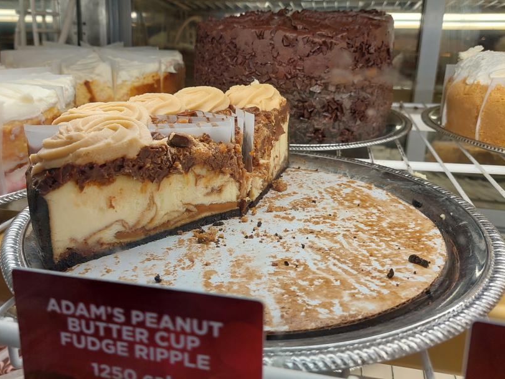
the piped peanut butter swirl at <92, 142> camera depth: 17.1 inches
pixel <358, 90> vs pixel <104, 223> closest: pixel <104, 223>
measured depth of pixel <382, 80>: 25.3 inches
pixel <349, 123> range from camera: 25.0 inches
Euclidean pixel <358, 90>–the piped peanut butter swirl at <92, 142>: 11.0 inches
